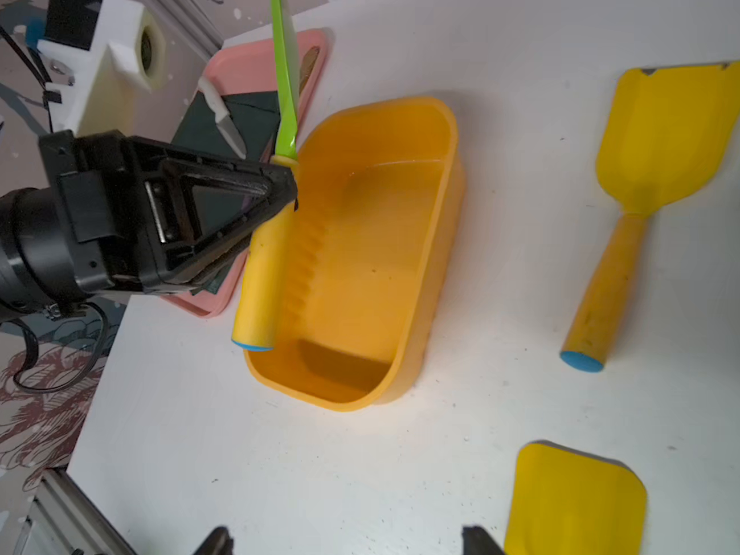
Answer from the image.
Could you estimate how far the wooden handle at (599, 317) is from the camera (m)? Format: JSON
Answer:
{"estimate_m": 0.237}
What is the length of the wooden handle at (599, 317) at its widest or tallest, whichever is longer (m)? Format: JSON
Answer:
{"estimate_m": 0.107}
